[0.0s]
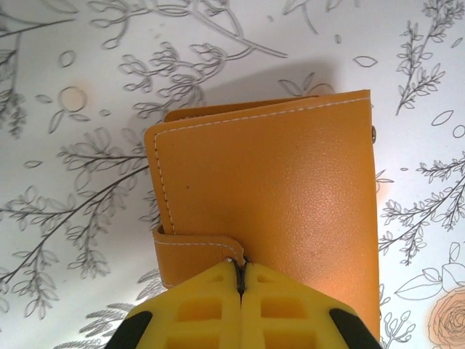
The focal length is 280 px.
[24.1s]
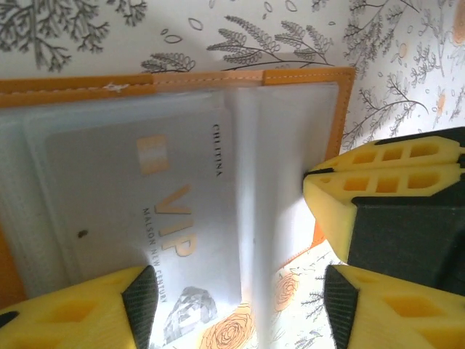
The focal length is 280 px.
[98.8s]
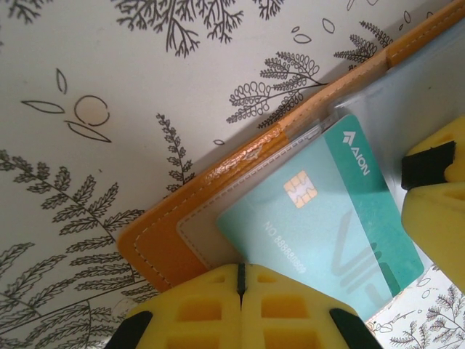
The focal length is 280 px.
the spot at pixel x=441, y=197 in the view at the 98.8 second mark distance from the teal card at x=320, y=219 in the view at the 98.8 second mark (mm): 35
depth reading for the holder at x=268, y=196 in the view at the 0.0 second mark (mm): 95
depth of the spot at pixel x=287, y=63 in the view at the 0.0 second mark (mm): 110
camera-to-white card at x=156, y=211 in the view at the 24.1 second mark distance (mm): 92
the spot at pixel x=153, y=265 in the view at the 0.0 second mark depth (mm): 116
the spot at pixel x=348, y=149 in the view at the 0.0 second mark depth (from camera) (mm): 94
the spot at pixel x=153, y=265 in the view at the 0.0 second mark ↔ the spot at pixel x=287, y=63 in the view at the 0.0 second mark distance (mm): 97
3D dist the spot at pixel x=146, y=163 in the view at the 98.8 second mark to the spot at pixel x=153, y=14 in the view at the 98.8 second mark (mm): 36
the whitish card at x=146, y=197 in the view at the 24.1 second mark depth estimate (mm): 88
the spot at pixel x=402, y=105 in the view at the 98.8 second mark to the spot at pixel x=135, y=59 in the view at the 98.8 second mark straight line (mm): 89
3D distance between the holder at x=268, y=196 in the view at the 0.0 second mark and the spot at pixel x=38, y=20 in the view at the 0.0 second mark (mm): 98
